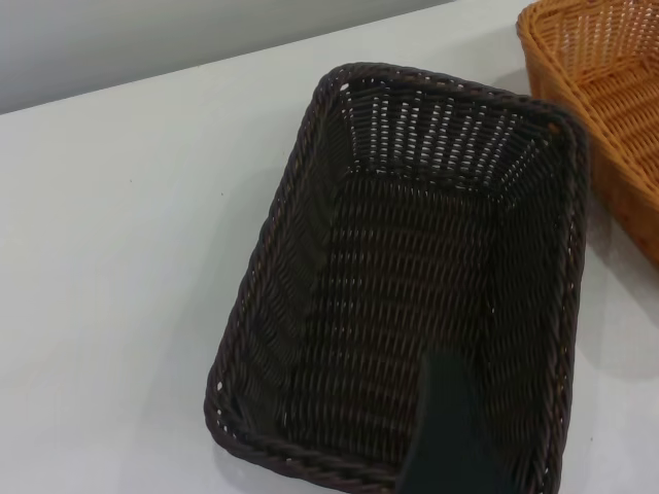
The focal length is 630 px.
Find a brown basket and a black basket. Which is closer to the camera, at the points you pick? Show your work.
Brown basket: pixel (607, 94), depth: about 60.4 cm
Black basket: pixel (432, 279), depth: about 49.1 cm
Comparison: 49.1 < 60.4
Closer: black basket
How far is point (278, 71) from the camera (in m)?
0.624
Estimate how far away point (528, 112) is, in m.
0.471
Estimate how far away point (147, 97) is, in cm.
60.6
